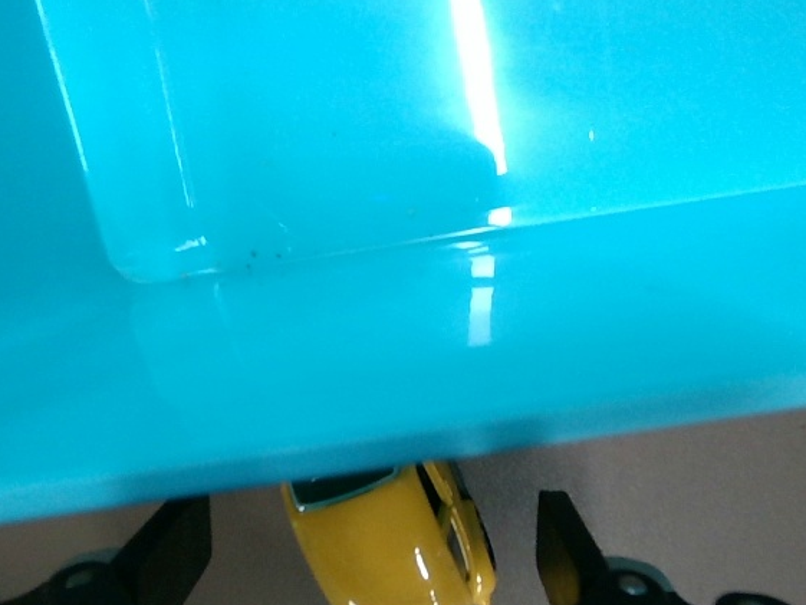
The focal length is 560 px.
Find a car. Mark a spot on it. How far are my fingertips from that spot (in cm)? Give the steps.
Where the fingertips would meet: at (374, 521), depth ~ 16.4 cm
Car: at (394, 541), depth ~ 14.1 cm
Forward = object depth - fingertip depth = 14.1 - 16.4 = -2.3 cm
Right of the fingertips ~ 0.6 cm
Down from the fingertips ~ -0.4 cm
Straight-line distance = sqrt(forward**2 + right**2 + down**2) = sqrt((-2.3)**2 + 0.6**2 + (-0.4)**2) = 2.4 cm
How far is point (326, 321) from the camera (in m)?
0.102
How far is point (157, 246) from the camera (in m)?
0.149
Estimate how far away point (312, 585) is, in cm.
18.3
